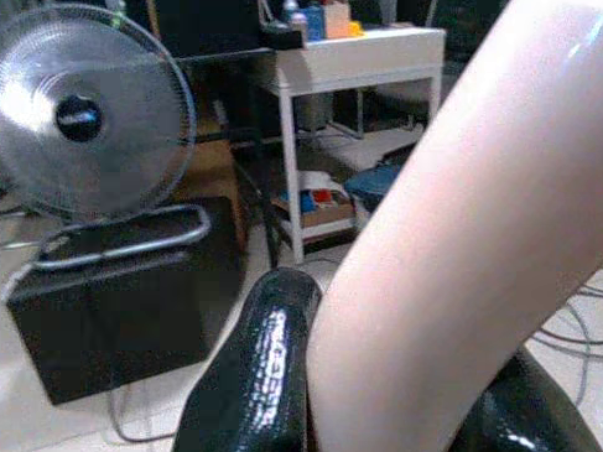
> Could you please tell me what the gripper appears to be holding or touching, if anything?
A smooth, pale, rounded object
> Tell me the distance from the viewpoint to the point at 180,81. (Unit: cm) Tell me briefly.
Roughly 102.5 centimetres from the viewpoint.
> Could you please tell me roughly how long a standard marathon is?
About 42.2 kilometres
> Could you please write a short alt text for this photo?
A cluttered room with a round fan, a white desk and loose cables on the floor.
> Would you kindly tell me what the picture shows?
It shows a room seen past glossy black gripper parts and a smooth pale object, with a metal fan on a black box, a white desk and cables on a light floor.
